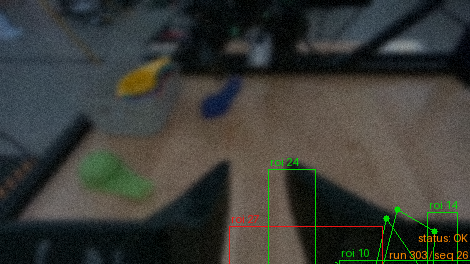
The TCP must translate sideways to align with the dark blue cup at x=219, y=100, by 2in left.
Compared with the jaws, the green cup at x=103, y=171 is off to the left.
